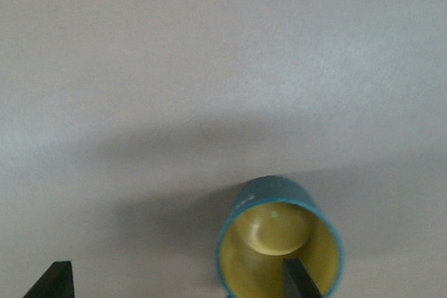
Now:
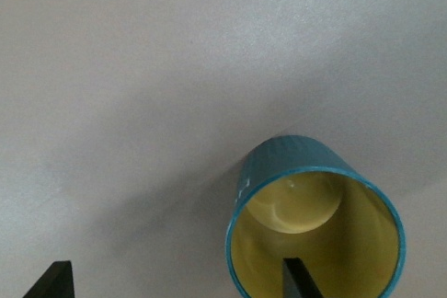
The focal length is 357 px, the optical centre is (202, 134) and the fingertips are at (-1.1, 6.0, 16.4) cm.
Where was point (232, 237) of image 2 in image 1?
[224, 239]
